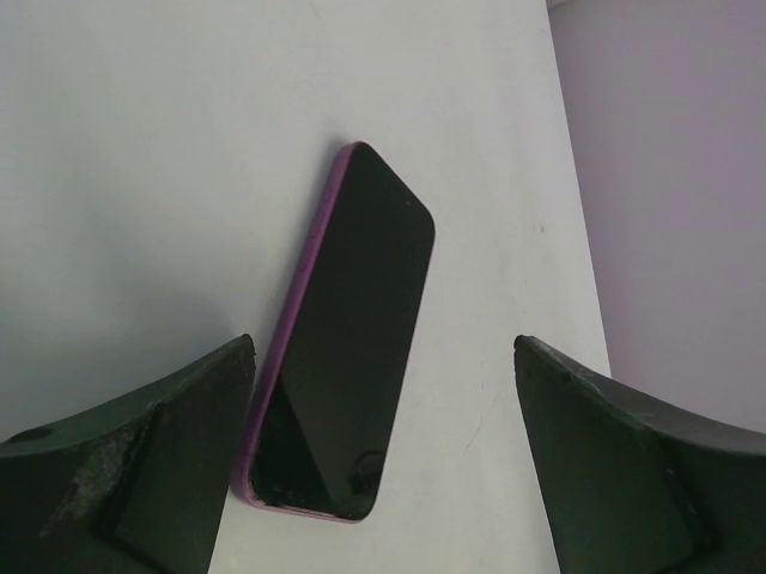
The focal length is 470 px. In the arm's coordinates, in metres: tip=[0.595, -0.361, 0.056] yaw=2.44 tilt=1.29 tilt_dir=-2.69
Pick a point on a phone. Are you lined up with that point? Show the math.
Phone: at (320, 423)
Spot straight below the gripper: (314, 349)
Offset right in the picture ~ 0.005 m
Offset up in the picture ~ -0.026 m
Picture right, in the arm's axes = (cos(yaw), sin(yaw)) = (cos(2.44), sin(2.44)) = (-0.764, 0.645)
Picture up, in the arm's axes = (-sin(yaw), cos(yaw)) = (-0.645, -0.764)
Move = offset right * picture right + offset up * picture up = 0.005 * (-0.764, 0.645) + (-0.026) * (-0.645, -0.764) = (0.013, 0.023) m
Goal = tip + move = (0.595, -0.361) + (0.013, 0.023) = (0.608, -0.338) m
Distance to move = sqrt(0.013**2 + 0.023**2) = 0.026 m
Lined up (within 0.02 m)? 0.026 >= 0.02, so no
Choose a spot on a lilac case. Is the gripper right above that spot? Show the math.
Lilac case: at (241, 481)
Spot straight below the gripper: (314, 349)
Offset right in the picture ~ -0.026 m
Offset up in the picture ~ -0.040 m
Picture right, in the arm's axes = (cos(yaw), sin(yaw)) = (cos(2.44), sin(2.44)) = (-0.764, 0.645)
Picture up, in the arm's axes = (-sin(yaw), cos(yaw)) = (-0.645, -0.764)
Move = offset right * picture right + offset up * picture up = -0.026 * (-0.764, 0.645) + (-0.040) * (-0.645, -0.764) = (0.046, 0.014) m
Goal = tip + move = (0.595, -0.361) + (0.046, 0.014) = (0.641, -0.347) m
Distance to move = sqrt(0.046**2 + 0.014**2) = 0.048 m
Lined up (within 0.02 m)? 0.048 >= 0.02, so no
